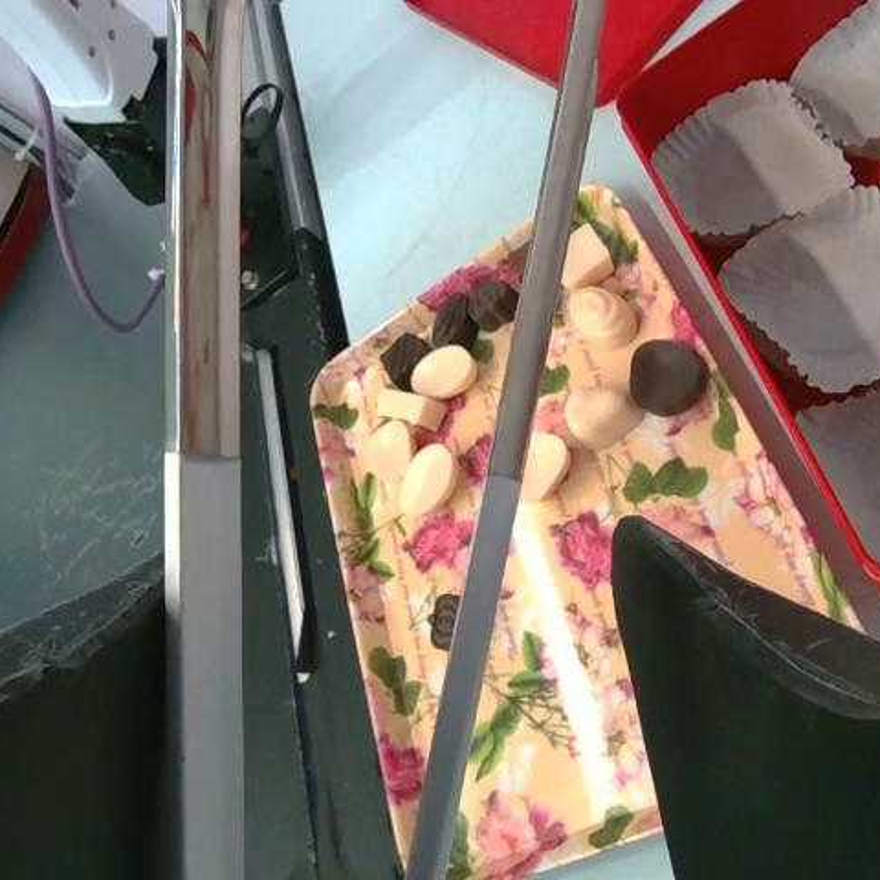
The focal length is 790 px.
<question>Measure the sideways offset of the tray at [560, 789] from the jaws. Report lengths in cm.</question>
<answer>Just about 5.6 centimeters to the right.</answer>
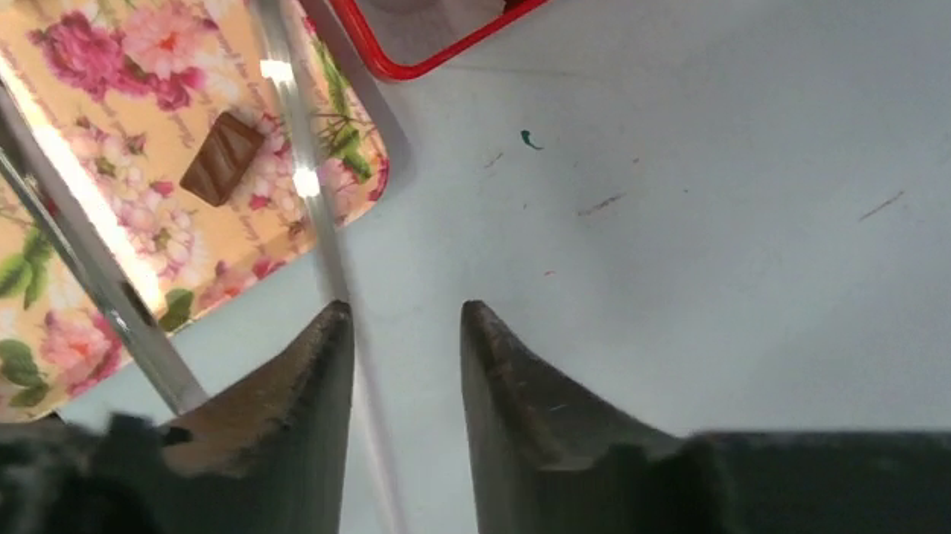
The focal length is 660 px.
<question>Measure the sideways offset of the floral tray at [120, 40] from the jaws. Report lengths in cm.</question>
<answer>Just about 11.7 centimeters to the left.</answer>
